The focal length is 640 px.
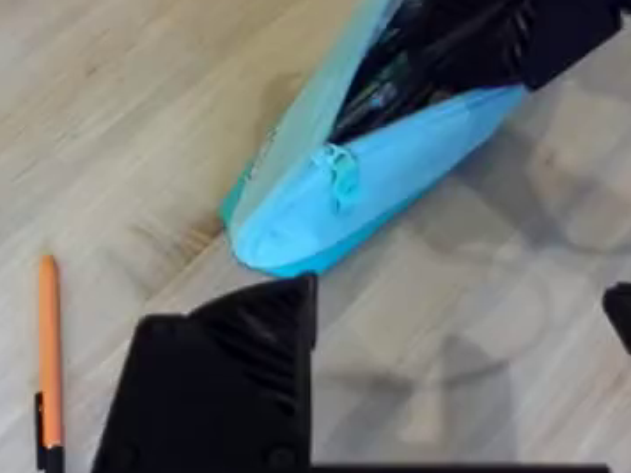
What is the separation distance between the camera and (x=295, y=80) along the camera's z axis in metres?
0.457

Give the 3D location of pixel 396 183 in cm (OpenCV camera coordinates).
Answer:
(4.8, -3.1, 38.2)

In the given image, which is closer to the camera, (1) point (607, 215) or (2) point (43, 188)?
(2) point (43, 188)

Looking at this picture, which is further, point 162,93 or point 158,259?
point 162,93

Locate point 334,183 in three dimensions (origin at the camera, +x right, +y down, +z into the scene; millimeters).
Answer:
(10, -29, 351)

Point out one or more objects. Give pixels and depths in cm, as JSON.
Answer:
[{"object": "orange pen", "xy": [48, 365], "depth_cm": 38.3}]

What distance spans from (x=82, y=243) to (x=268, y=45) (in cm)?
18.9

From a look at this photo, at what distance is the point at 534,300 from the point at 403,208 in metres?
0.108

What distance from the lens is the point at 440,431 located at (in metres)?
0.402

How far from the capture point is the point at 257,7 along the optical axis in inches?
18.50

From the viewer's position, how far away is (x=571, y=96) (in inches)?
18.80

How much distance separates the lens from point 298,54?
46.3 cm

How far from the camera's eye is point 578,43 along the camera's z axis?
0.313m

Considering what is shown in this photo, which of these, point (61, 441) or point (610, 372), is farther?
point (610, 372)

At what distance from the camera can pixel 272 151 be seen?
37.9cm

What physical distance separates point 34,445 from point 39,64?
24.9 centimetres

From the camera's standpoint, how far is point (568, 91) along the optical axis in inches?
18.84

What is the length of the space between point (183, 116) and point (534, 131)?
0.249 metres
